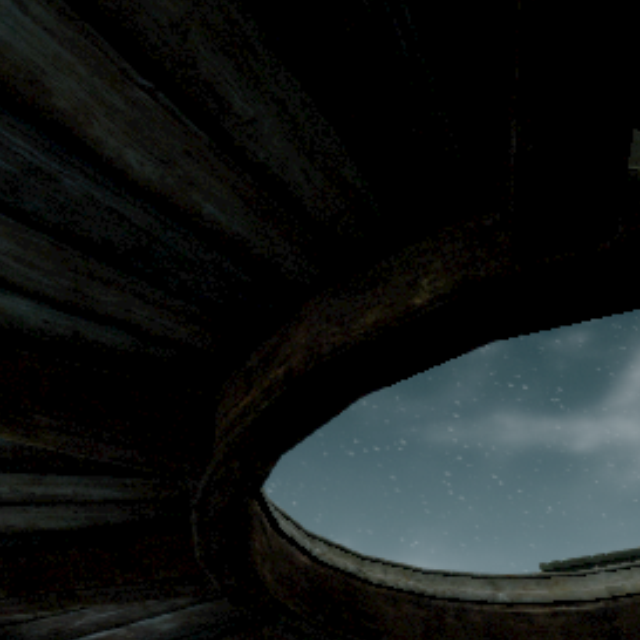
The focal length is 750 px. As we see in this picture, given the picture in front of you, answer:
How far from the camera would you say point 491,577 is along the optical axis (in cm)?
519

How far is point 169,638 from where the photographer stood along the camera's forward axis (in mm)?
5192

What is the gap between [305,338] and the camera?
2697 millimetres

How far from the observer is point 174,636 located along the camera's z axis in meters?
5.16

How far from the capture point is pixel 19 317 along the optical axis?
9.15 ft

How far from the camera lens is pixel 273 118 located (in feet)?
7.51

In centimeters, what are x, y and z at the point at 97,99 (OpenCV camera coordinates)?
(-66, -62, 220)

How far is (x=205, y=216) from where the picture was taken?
2514 mm

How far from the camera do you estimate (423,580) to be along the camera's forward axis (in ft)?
16.7

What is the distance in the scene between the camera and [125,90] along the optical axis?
2188 millimetres
